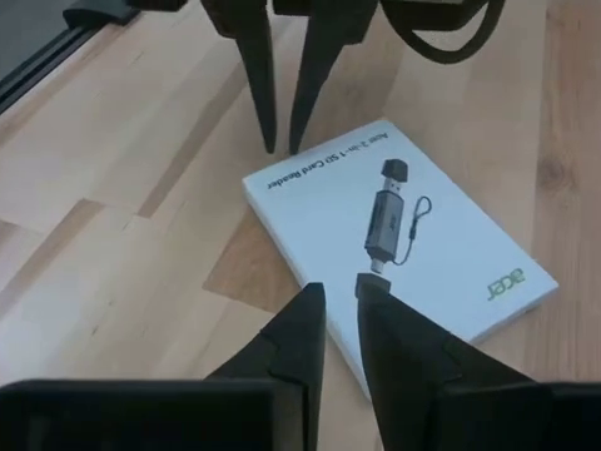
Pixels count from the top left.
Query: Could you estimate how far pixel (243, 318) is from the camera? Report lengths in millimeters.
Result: 168 mm, roughly.
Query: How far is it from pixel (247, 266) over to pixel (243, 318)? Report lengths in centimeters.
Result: Best guess: 2.5 cm.
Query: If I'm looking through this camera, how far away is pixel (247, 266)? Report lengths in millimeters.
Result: 183 mm, roughly.
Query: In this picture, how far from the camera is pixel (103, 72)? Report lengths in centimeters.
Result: The depth is 28.0 cm.
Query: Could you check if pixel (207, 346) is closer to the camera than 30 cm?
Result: yes
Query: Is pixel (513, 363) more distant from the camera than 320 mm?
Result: no
